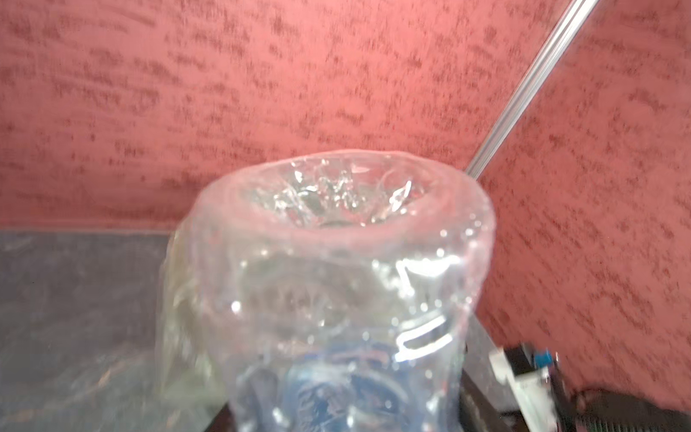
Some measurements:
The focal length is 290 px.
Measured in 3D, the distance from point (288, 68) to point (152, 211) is 39.6 centimetres.
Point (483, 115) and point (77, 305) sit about 93.4 centimetres from each other.
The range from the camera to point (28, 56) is 40.6 centimetres.
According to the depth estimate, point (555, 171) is 68.6 centimetres from the camera.
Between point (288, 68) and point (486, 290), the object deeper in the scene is point (486, 290).
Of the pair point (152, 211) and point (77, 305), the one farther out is point (152, 211).
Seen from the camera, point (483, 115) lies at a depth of 76.3 centimetres.
